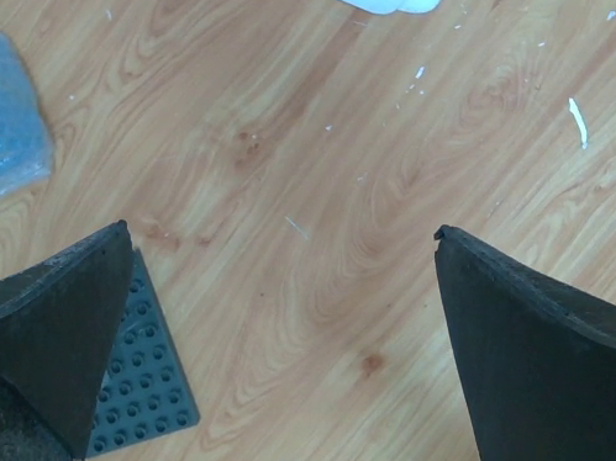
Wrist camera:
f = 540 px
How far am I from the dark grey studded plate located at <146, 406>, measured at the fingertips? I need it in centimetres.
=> Around 28.0cm.
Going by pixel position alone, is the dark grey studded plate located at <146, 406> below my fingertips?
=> Yes.
